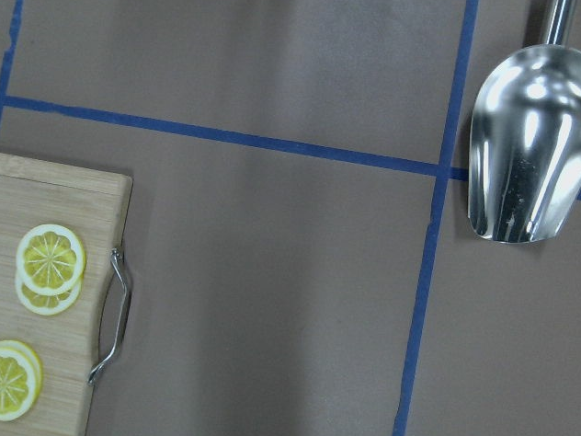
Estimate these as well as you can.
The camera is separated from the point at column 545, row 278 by 13.5 inches.
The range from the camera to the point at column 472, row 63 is 13.9 inches.
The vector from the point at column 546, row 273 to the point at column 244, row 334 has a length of 10.0 inches.
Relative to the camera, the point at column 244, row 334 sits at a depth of 14.2 inches.
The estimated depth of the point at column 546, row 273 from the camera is 13.5 inches.
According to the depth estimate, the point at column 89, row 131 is 14.9 inches from the camera.
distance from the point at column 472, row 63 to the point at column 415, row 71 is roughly 1.9 inches
